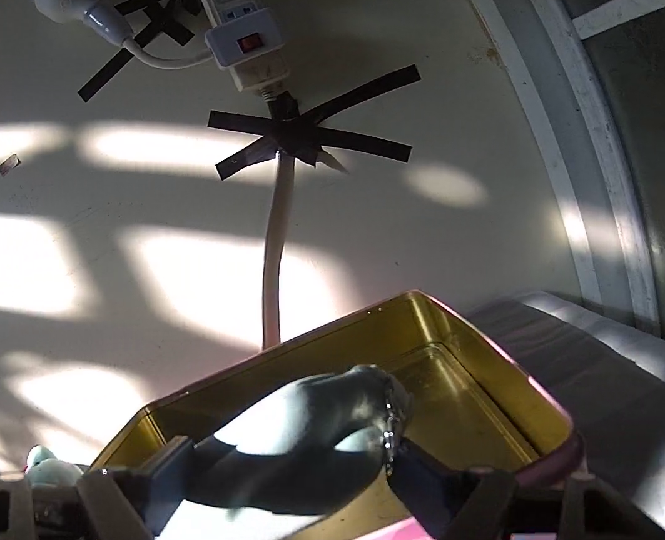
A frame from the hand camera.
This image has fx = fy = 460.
Operator: Estimate the real-world distance between the spot at [446, 344] and the spot at [637, 534]. (in millimeters) A rough figure will do.
Robot: 334 millimeters
Operator: Range to the spot at [452, 59] (millimeters)? A rough figure will do.
Robot: 459 millimeters
Operator: If you measured from the camera, would the spot at [212, 215] or the spot at [446, 344] be closer?
Robot: the spot at [446, 344]
Operator: Next, the distance between the spot at [248, 40] and the spot at [563, 114]. (in millimeters) A rough figure will do.
Robot: 320 millimeters
